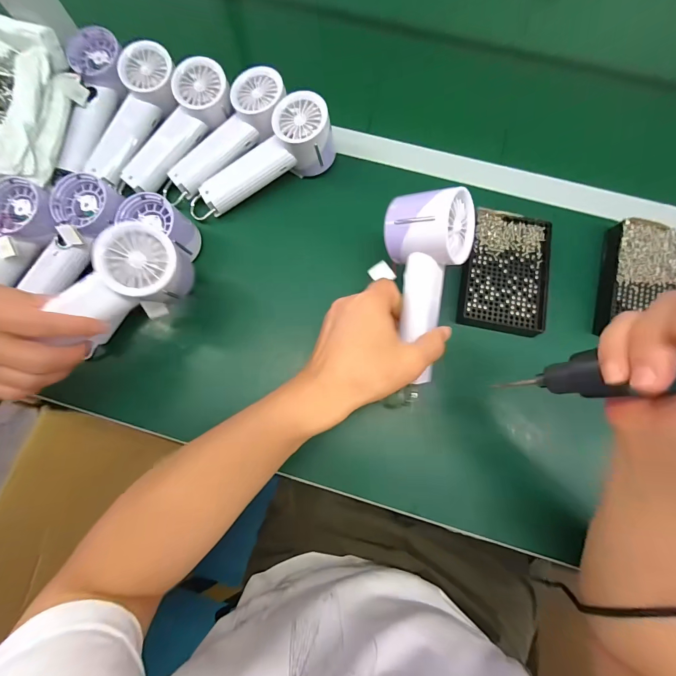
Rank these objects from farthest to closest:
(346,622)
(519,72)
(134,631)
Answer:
(519,72) > (346,622) > (134,631)

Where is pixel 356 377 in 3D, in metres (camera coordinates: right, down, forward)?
(0.014, 0.030, 0.246)

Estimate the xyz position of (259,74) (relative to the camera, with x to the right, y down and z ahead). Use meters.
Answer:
(-0.091, -0.305, 0.377)

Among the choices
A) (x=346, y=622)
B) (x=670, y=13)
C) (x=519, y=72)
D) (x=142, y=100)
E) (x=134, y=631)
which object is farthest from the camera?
(x=670, y=13)

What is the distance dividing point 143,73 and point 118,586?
0.53 m

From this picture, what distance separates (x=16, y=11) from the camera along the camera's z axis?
370mm

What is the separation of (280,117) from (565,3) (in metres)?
0.55

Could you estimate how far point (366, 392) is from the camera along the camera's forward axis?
0.814 feet

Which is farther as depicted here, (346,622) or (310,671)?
(346,622)

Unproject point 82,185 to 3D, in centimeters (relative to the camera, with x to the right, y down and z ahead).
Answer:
(-27.6, -16.5, 35.2)

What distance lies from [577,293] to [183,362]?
52.4 cm

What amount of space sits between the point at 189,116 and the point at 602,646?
2.194 feet

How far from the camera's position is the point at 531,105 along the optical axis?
0.46 m

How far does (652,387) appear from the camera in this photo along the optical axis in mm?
162

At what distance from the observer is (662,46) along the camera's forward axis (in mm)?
565

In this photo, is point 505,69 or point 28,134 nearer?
point 28,134

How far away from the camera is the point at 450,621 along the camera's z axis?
0.34 meters

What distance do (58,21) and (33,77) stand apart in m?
0.09

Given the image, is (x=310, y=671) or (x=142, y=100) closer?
(x=310, y=671)

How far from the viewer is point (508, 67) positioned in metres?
0.44

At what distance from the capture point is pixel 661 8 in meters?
0.53

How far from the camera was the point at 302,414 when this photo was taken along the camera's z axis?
247 millimetres

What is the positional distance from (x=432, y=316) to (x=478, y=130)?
38.4 centimetres
